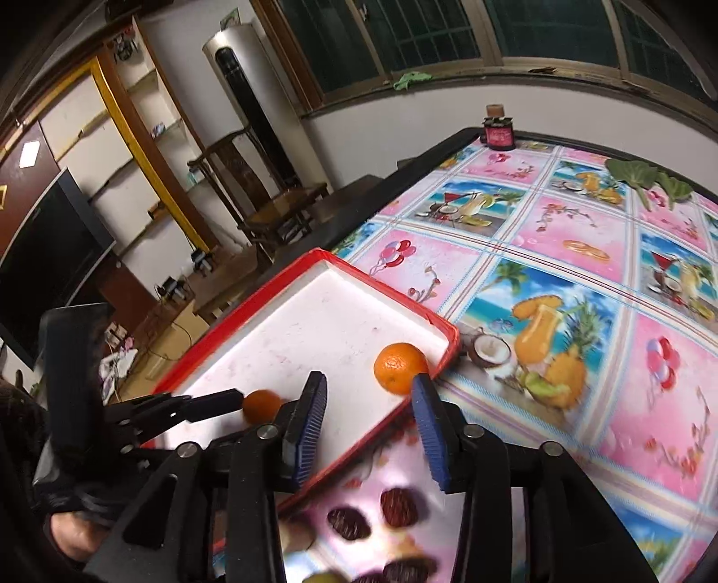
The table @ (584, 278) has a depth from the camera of 19 cm.
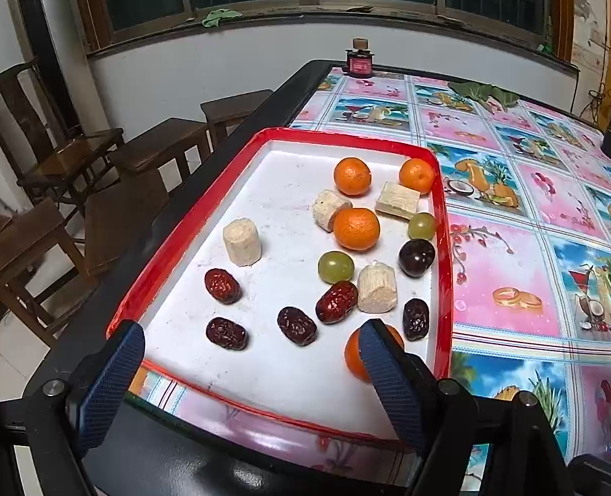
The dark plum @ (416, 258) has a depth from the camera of 22 cm.
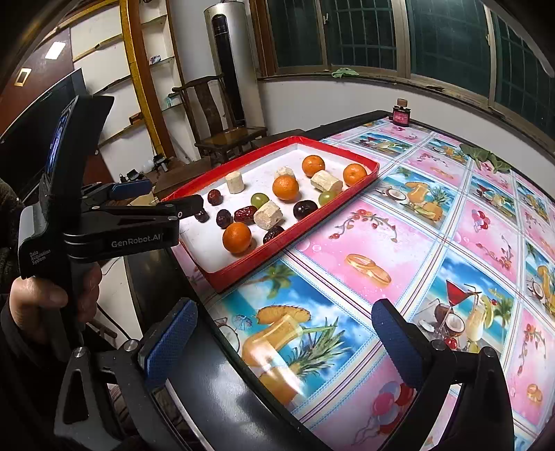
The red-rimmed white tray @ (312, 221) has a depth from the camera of 24 cm.
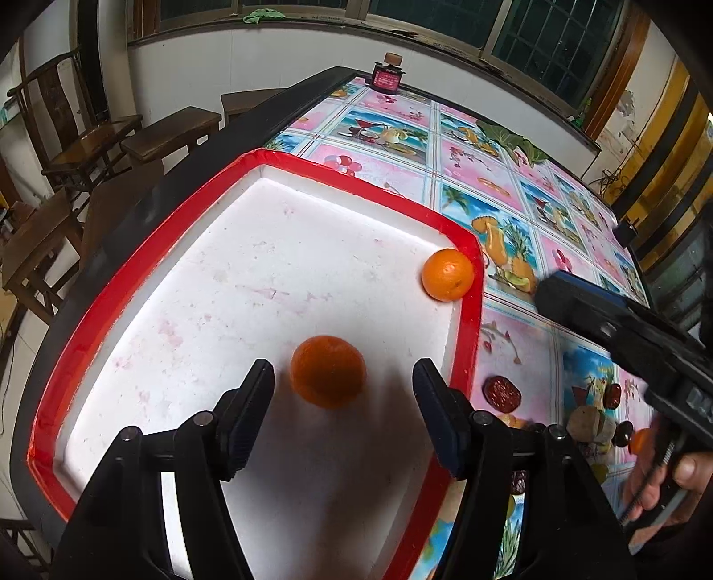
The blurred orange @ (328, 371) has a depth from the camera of 12 cm.
